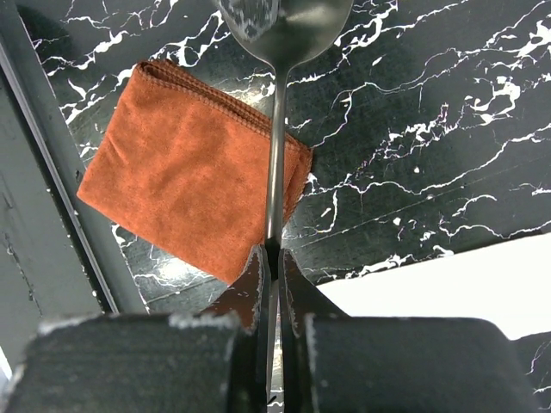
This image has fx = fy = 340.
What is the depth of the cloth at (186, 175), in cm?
30.5
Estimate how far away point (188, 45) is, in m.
0.307
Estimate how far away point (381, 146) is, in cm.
30.2
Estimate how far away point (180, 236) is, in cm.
30.0
